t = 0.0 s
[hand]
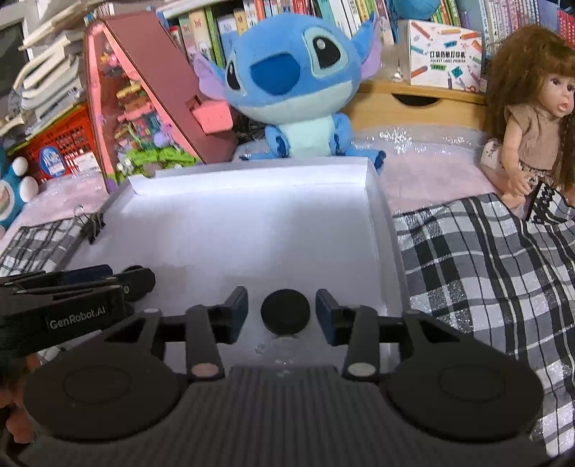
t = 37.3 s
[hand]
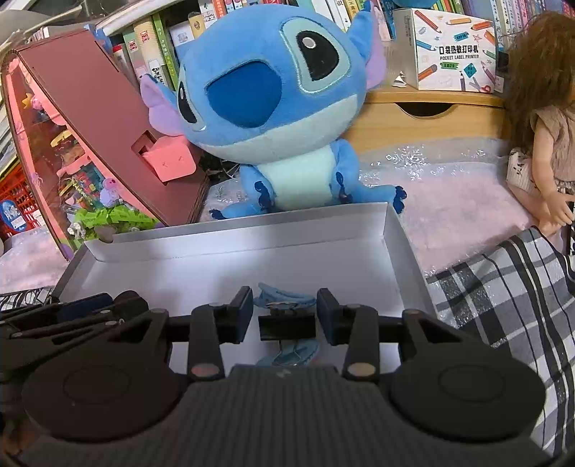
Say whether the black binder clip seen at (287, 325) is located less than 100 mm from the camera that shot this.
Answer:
No.
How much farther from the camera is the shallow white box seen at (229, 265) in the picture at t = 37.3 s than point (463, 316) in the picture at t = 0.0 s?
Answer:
62 mm.
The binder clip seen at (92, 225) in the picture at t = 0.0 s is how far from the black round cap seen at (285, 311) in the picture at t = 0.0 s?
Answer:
228 mm.
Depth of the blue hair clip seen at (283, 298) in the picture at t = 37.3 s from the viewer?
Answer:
163 mm.
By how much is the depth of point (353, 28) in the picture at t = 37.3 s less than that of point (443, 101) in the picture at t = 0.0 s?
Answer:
121 mm.
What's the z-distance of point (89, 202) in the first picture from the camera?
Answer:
327 mm.
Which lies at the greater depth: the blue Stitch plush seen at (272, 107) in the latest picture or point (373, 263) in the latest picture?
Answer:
Point (373, 263) in the latest picture.
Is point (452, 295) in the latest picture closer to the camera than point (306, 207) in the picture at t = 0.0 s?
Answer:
Yes.
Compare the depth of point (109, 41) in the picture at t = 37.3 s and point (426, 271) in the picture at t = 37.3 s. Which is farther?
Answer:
Point (109, 41) in the picture at t = 37.3 s.
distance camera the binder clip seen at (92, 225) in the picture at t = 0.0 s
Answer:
238 mm.
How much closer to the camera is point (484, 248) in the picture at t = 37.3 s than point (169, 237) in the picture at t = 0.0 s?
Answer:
71 mm.
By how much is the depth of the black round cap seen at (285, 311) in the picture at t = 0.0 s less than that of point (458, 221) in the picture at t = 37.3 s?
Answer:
26 mm.
